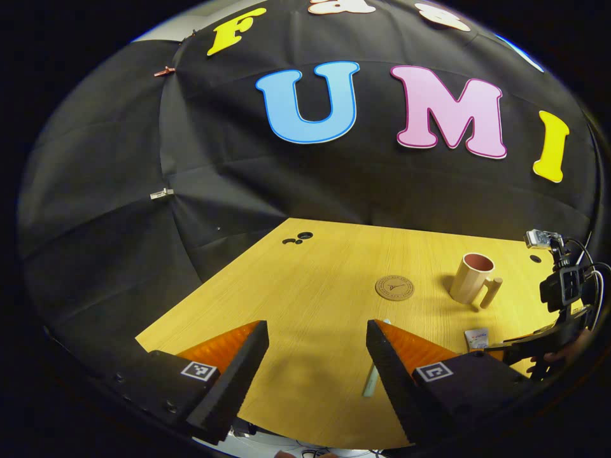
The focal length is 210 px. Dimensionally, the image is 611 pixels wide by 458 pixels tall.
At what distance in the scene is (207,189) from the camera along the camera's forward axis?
0.725m

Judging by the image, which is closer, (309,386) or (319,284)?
(309,386)

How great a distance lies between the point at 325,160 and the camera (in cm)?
62.0

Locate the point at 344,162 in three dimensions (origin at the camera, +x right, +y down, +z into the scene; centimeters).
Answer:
(11.9, -23.9, 60.4)

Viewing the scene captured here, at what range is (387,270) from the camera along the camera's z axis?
18.68 inches

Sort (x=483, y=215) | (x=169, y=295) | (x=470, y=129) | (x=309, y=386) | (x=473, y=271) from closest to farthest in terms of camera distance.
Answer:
1. (x=309, y=386)
2. (x=473, y=271)
3. (x=470, y=129)
4. (x=483, y=215)
5. (x=169, y=295)

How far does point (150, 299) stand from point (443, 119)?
1.200 metres

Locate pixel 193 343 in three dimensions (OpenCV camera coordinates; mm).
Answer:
(-223, 247, 293)

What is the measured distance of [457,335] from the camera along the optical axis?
0.246 metres

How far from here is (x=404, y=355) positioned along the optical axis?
8.5 centimetres

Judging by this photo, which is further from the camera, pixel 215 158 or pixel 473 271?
pixel 215 158

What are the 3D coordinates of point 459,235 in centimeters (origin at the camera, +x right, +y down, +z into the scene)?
(54.7, 2.0, 57.5)

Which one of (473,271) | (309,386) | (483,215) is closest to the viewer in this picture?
(309,386)

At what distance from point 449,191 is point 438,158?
12.8cm

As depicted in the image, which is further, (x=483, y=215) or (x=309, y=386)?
(x=483, y=215)

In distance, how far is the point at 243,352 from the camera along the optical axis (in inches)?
3.86

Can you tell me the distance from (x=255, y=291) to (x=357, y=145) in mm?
536

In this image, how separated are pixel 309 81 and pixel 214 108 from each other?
15.23 inches

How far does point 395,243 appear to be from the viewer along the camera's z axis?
0.588 metres

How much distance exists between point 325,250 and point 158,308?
0.717 meters

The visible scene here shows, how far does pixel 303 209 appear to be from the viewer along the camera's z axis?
75.1 centimetres

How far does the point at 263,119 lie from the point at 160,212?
1.783 feet

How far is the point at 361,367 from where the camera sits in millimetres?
241
